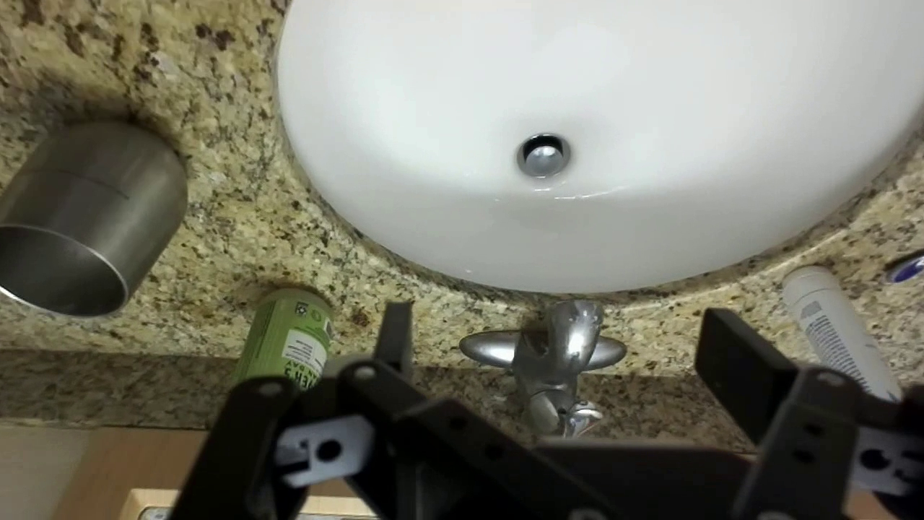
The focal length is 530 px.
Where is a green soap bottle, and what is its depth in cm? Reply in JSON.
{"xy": [296, 336], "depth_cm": 43.2}
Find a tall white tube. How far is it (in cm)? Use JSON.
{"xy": [838, 333], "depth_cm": 39.0}
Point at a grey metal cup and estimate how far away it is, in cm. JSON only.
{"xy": [94, 195], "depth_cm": 29.1}
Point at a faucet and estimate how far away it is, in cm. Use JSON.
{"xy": [570, 339], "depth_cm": 38.6}
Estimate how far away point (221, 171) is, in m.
0.378
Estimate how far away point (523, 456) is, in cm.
8.5
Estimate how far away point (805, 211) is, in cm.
41.5
